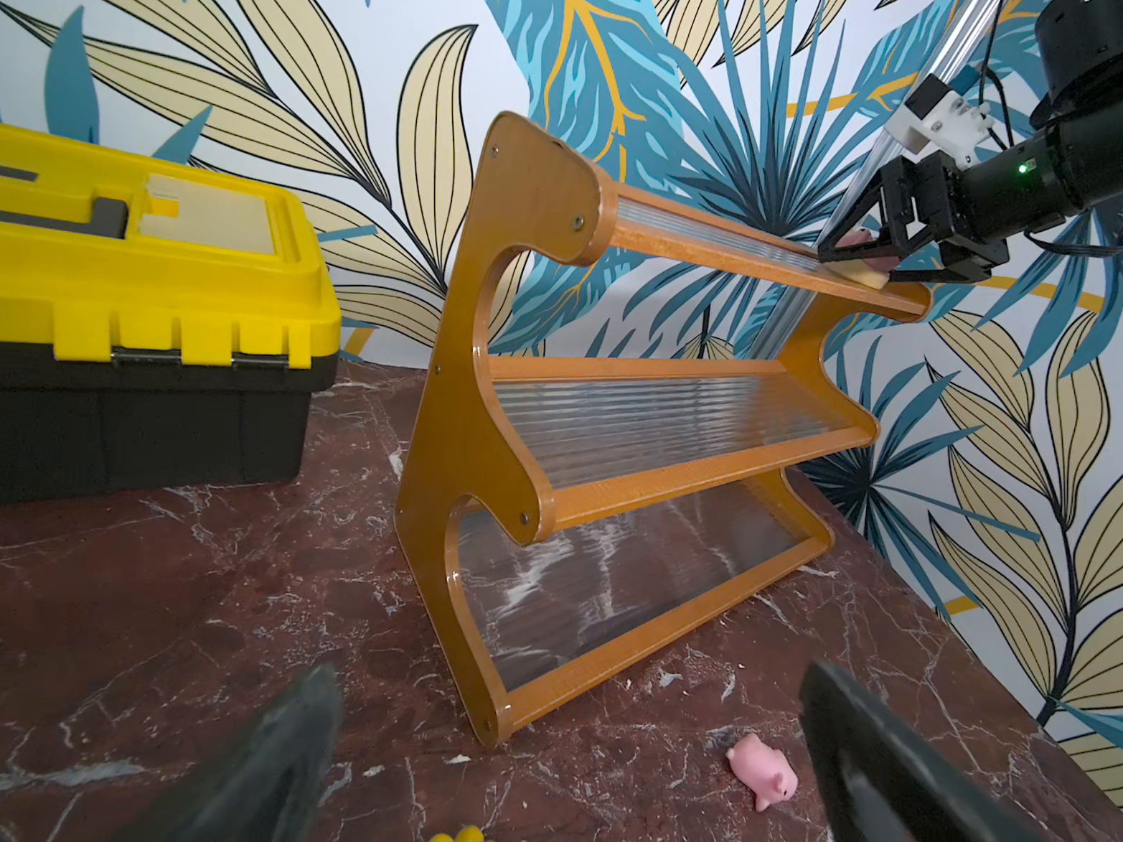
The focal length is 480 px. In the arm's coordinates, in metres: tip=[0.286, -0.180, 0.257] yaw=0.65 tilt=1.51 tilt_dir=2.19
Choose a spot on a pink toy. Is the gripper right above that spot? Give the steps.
Pink toy: at (758, 762)
Going straight down, the gripper lands: below the image
Offset right in the image ≈ 0.243 m
Offset up in the image ≈ 0.121 m
Image right, in the arm's axes = (cos(yaw), sin(yaw)) = (cos(0.65), sin(0.65)) = (0.796, 0.605)
Image up, in the arm's axes = (-sin(yaw), cos(yaw)) = (-0.605, 0.796)
Move = offset right × image right + offset up × image up = 0.243 × (0.796, 0.605) + 0.121 × (-0.605, 0.796) = (0.120, 0.243) m
Target = tip + move = (0.286, -0.180) + (0.120, 0.243) = (0.406, 0.063) m
Length of the move = √(0.120² + 0.243²) = 0.271 m
Lined up (within 0.02 m)? 0.271 ≥ 0.02, so no
